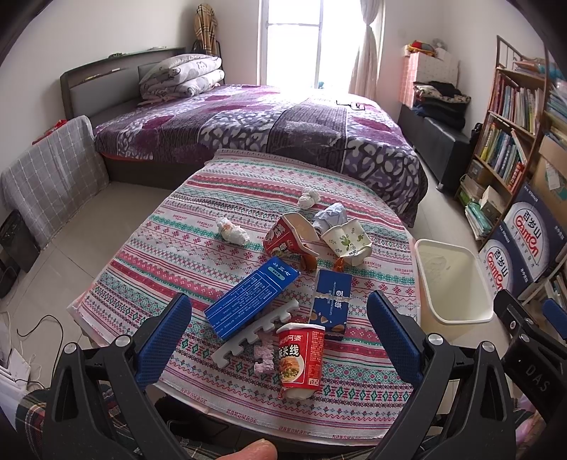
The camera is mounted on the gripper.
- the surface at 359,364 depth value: 10.0in
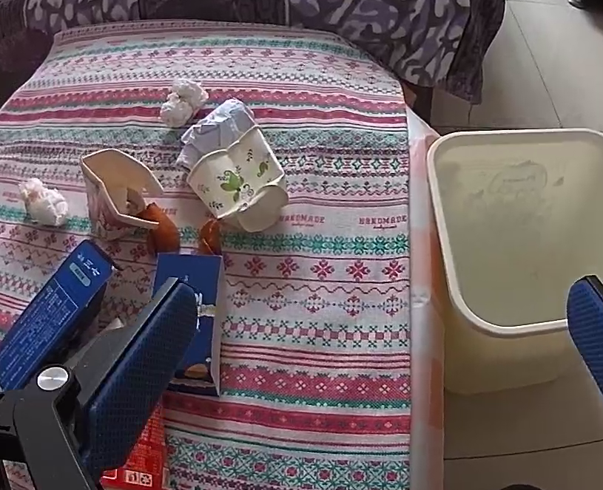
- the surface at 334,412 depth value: 11.8in
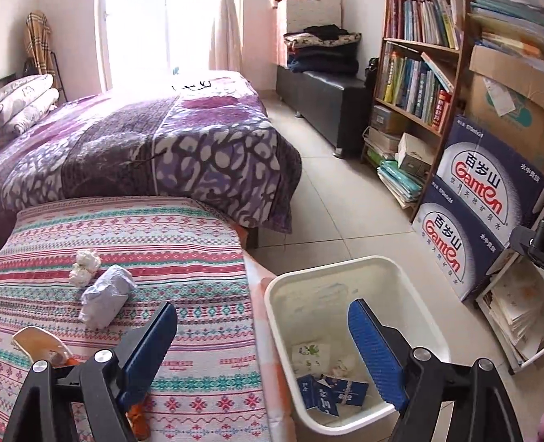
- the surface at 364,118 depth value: 42.3in
